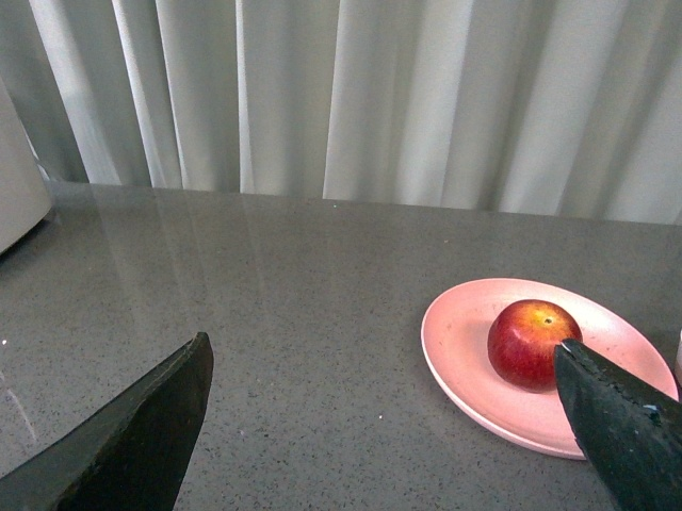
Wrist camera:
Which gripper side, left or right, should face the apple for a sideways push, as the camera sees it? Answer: Right.
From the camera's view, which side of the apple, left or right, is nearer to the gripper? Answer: Left.
